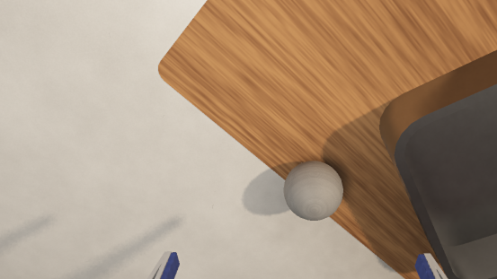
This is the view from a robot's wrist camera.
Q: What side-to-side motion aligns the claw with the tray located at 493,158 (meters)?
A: right 0.148
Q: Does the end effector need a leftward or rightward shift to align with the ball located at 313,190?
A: right
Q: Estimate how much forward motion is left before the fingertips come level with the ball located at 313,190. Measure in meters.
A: 0.081
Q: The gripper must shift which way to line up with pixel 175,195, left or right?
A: left
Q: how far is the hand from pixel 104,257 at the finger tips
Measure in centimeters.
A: 26.6
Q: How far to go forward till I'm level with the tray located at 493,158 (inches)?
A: 4.5
